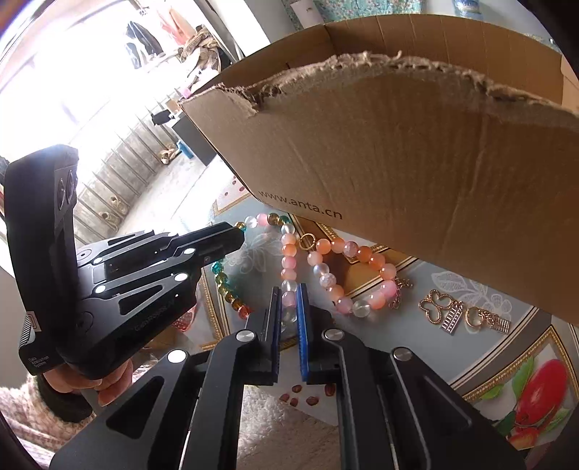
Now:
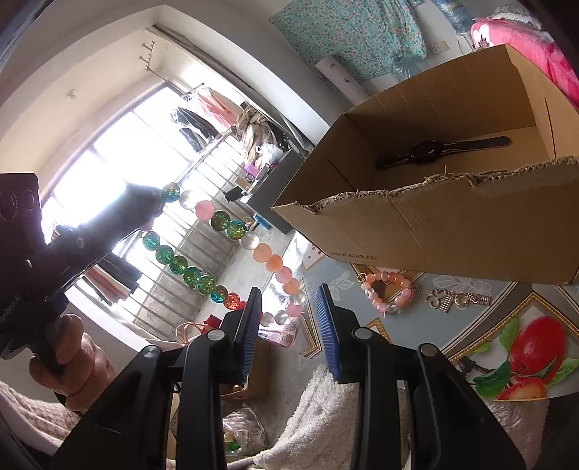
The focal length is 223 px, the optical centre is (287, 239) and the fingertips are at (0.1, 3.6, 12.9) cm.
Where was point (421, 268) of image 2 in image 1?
[415, 250]
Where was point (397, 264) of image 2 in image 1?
[375, 234]
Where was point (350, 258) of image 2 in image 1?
[292, 207]
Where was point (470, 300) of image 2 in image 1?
[486, 321]
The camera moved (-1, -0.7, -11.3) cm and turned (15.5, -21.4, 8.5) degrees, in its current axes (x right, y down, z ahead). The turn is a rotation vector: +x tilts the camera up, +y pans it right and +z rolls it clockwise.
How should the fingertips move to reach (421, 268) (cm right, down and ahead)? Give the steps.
In image 1: (415, 250)
Lens distortion: significant, but it mostly cancels in the depth
Without the rotation = (415, 250) rotated by (-15.5, 21.4, -8.5) degrees = (583, 294)
Disparity in x = 583 - 421 = 162 px
Pixels from centre = 583 - 287 = 296 px
Depth = (focal length × move right - pixels from centre × move ahead) / disparity = (223 × (-1) - 296 × (-11.3)) / 162 = (-223 - (-3344.8)) / 162 = 3121.8 / 162 = 19.3 cm
Right of the camera ≈ 13.5 cm
Down from the camera ≈ 3.0 cm
From the fingertips = (right, down, depth) - fingertips = (13.5, 3.0, 19.3) - (0.1, 3.6, 12.9) = (13.4, -0.6, 6.4) cm
Is that point where the fingertips would close? no
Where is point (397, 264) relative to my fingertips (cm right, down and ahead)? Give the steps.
In image 1: (375, 234)
Lens distortion: small
Without the rotation = (375, 234) rotated by (-15.5, 21.4, -8.5) degrees = (502, 278)
Disparity in x = 502 - 397 = 105 px
Pixels from centre = 502 - 287 = 215 px
Depth = (focal length × move right - pixels from centre × move ahead) / disparity = (223 × (-1) - 215 × (-11.3)) / 105 = (-223 - (-2429.5)) / 105 = 2206.5 / 105 = 21.0 cm
Right of the camera ≈ 11.5 cm
Down from the camera ≈ 2.6 cm
From the fingertips = (right, down, depth) - fingertips = (11.5, 2.6, 21.0) - (0.1, 3.6, 12.9) = (11.4, -1.0, 8.1) cm
Is that point where the fingertips would close? no
